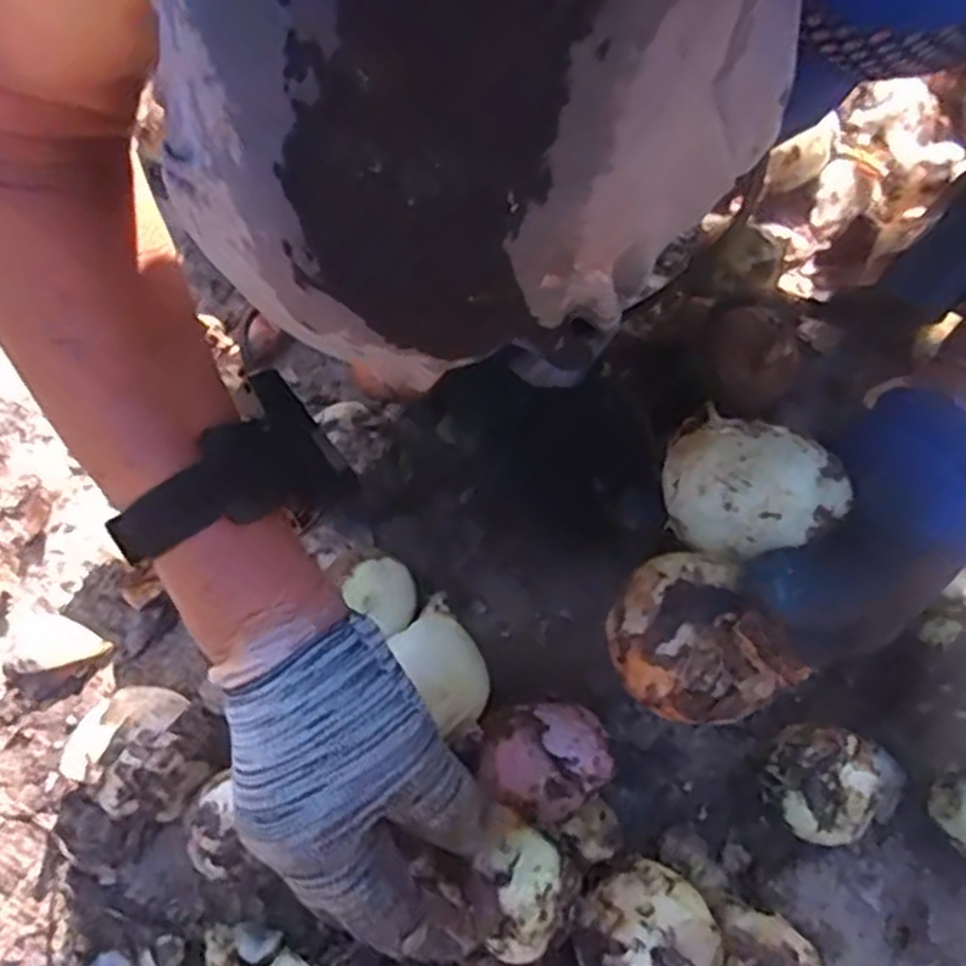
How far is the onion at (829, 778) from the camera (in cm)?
44.3
